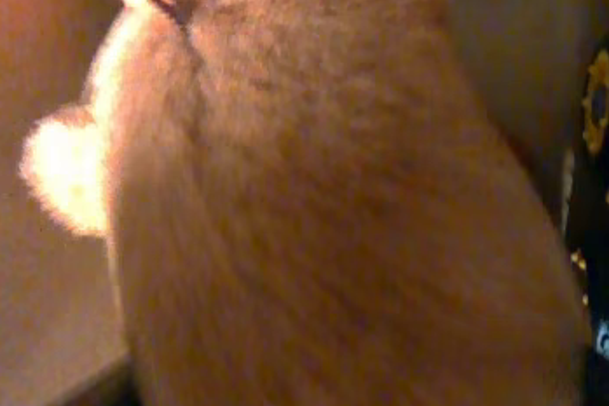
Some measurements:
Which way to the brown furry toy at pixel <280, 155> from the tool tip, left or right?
left
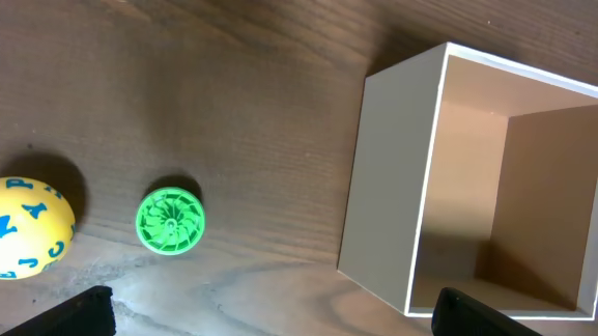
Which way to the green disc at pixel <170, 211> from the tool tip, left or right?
left
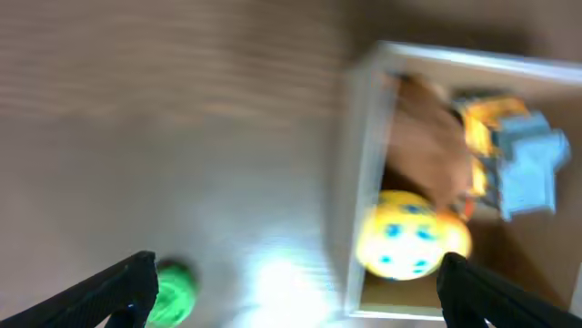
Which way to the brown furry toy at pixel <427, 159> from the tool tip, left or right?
right
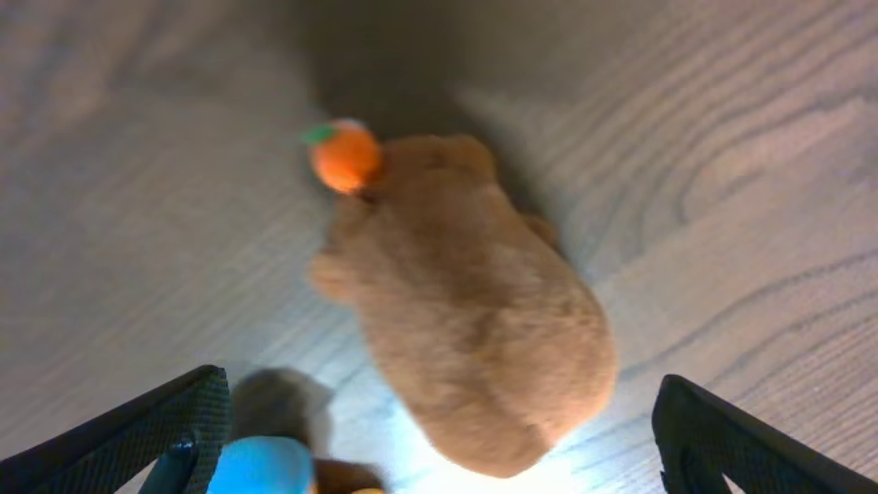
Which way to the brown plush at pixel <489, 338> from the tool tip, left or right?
right
